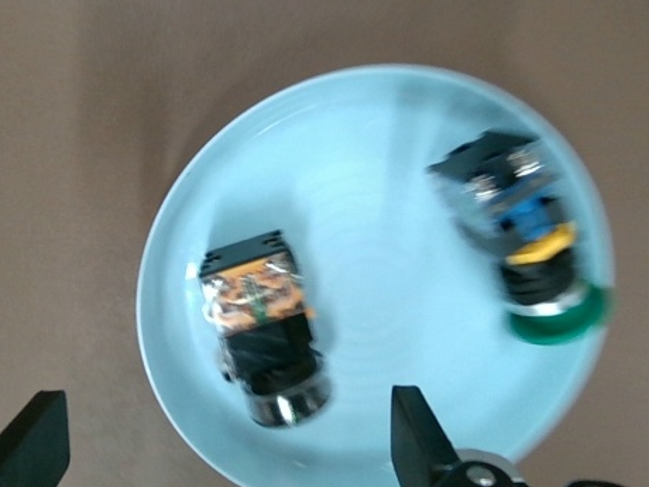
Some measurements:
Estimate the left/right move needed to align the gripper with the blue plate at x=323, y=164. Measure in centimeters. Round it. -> Right 3 centimeters.
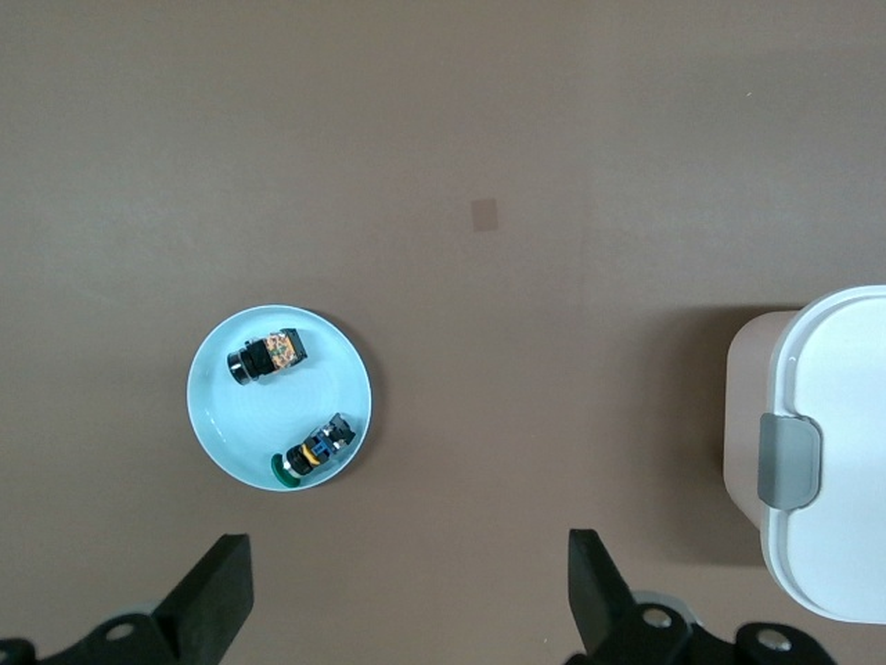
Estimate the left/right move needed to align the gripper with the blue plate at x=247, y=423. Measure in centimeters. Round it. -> Left 19 centimeters.
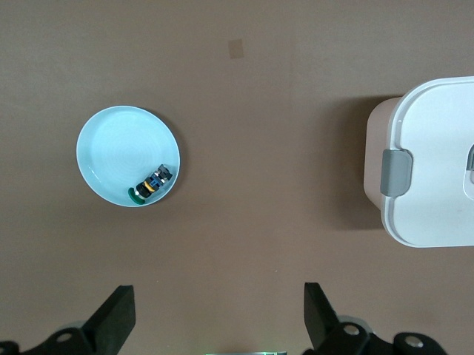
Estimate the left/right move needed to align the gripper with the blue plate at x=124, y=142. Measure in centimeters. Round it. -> Left 20 centimeters.
